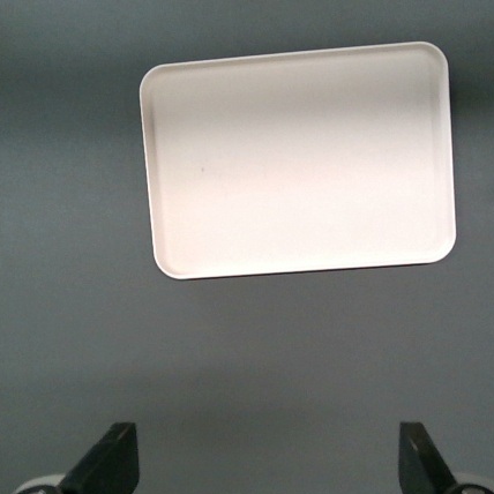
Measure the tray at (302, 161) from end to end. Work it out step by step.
True size ≈ 38.0 cm
Edges: (146, 172), (450, 150)
Apparent size = √((450 - 146)² + (172 - 150)²) = 305 px
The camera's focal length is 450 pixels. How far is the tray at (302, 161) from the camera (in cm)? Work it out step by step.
Distance = focal length · true size / apparent size = 450 · 38.0 / 305 = 56.1 cm
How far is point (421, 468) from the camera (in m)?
0.11
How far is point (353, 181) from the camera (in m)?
0.55
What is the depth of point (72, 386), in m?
0.59
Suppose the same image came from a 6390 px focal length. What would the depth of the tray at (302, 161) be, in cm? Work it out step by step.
Distance = focal length · true size / apparent size = 6390 · 38.0 / 305 = 796.1 cm
